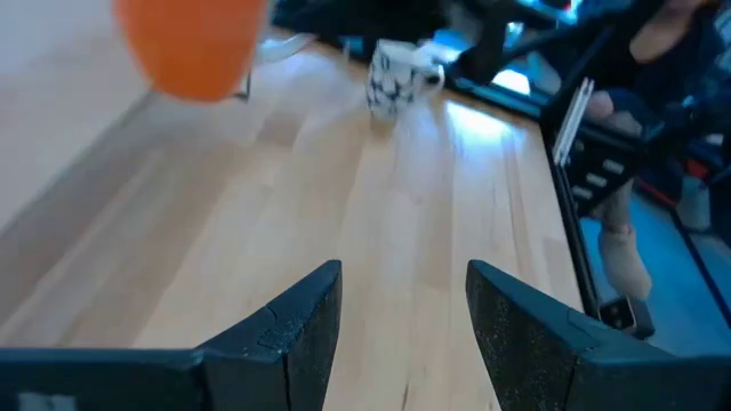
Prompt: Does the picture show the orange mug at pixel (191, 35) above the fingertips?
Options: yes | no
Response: yes

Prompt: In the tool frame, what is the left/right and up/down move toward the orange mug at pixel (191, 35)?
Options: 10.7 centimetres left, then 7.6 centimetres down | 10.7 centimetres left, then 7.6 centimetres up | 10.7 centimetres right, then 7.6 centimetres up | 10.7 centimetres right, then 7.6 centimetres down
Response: 10.7 centimetres left, then 7.6 centimetres up

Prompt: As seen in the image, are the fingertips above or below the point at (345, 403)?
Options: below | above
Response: above

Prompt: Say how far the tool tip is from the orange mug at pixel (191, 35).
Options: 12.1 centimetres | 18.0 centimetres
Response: 18.0 centimetres

